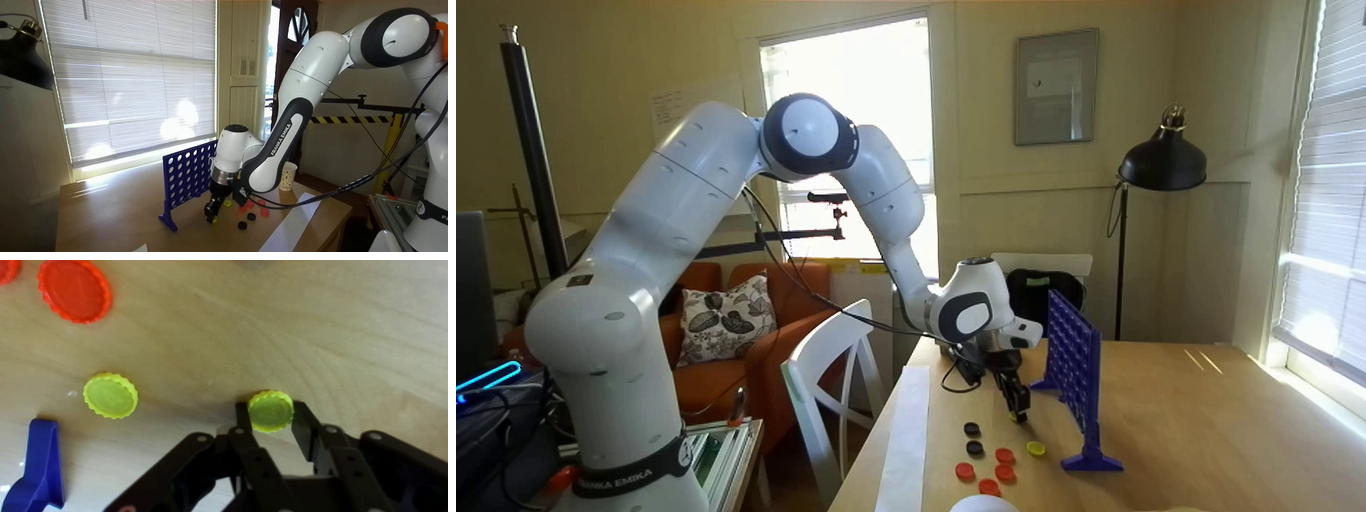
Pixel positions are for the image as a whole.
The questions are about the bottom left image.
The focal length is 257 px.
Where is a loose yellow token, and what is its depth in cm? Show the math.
Location: (110, 396)
Edges: (83, 390), (138, 400)
Apparent size = √((138 - 83)² + (400 - 390)²) = 56 px
Actual size ≈ 3.3 cm
Depth = focal length · actual size / apparent size = 257 · 3.3 / 56 = 15.1 cm
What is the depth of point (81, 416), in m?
0.175
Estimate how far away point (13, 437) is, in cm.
18.4
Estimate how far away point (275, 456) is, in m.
0.198
